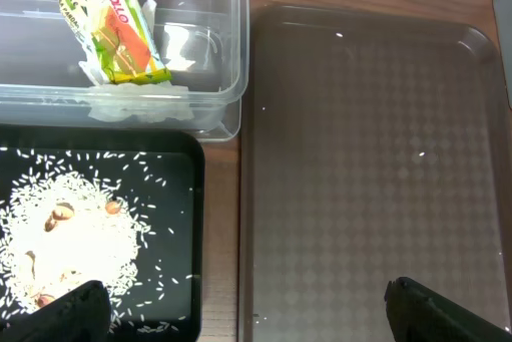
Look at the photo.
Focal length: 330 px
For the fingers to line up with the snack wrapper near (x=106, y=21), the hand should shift 11 cm to the left.
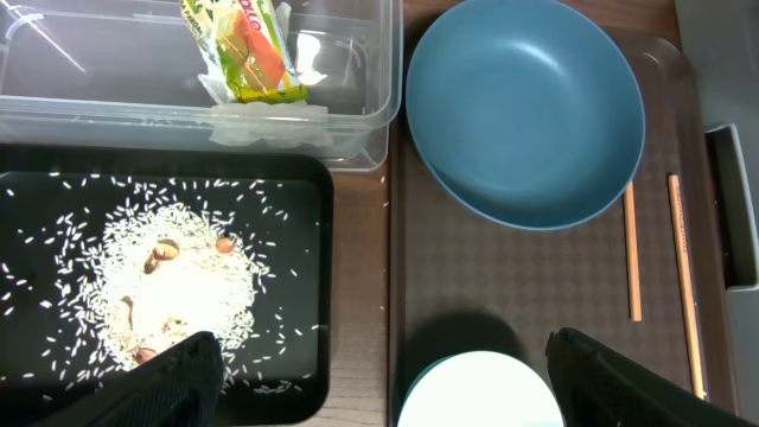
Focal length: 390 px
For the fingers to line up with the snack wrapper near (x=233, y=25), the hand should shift 10 cm to the left.
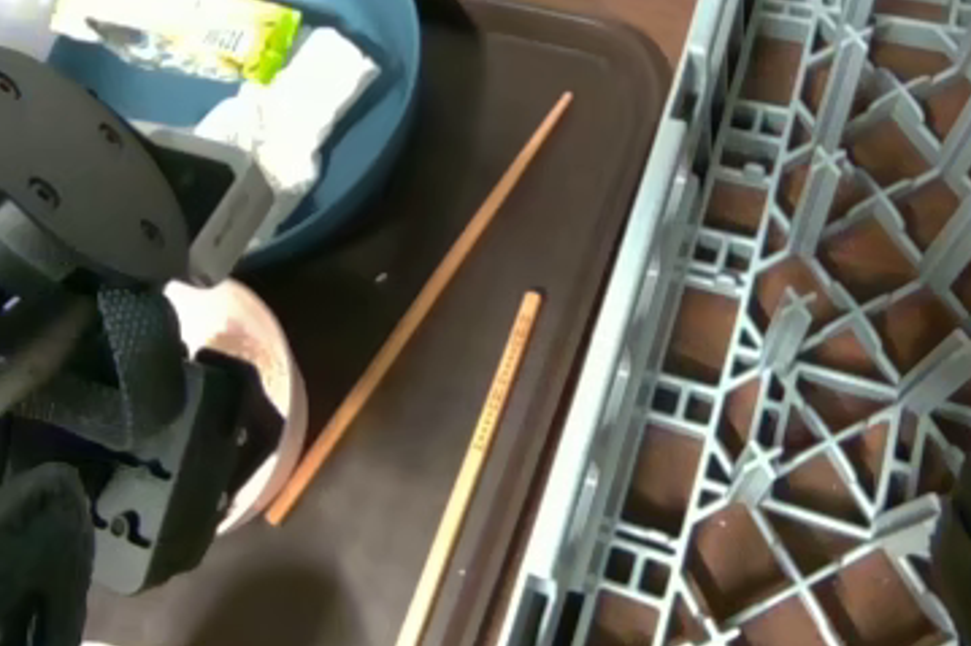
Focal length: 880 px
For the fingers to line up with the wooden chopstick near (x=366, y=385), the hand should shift 6 cm to the left.
